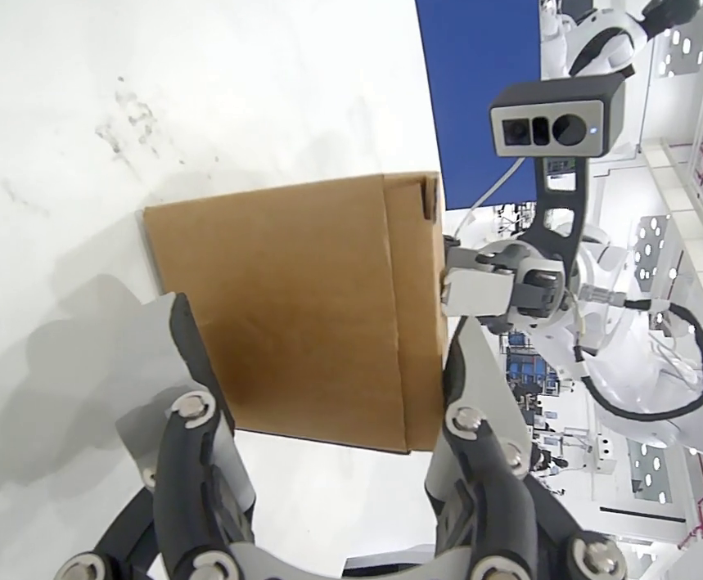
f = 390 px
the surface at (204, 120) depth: 0.155 m
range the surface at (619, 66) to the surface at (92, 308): 2.358 m
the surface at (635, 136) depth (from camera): 6.562 m
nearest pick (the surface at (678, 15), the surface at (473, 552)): the surface at (473, 552)
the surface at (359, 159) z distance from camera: 0.290 m
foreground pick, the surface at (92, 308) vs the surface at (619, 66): the surface at (92, 308)
